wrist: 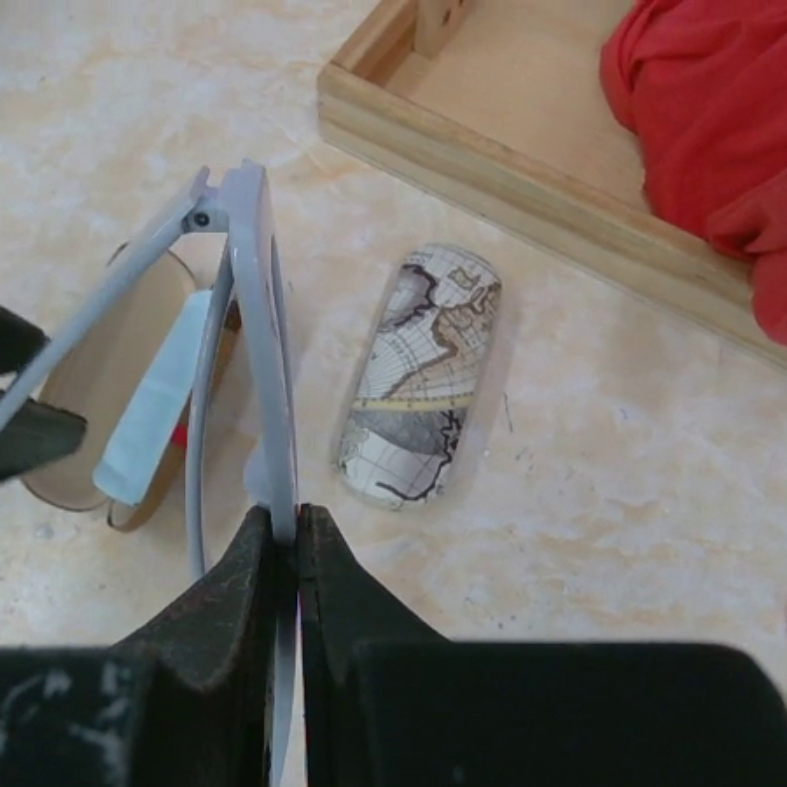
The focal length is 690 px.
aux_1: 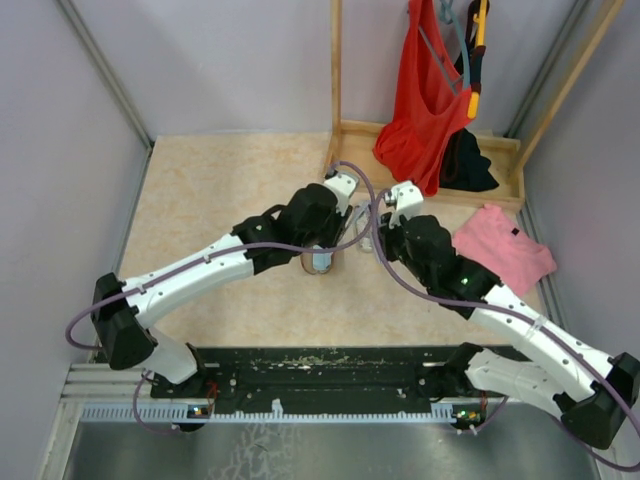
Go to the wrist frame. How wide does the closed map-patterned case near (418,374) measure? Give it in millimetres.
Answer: Around 64 millimeters.
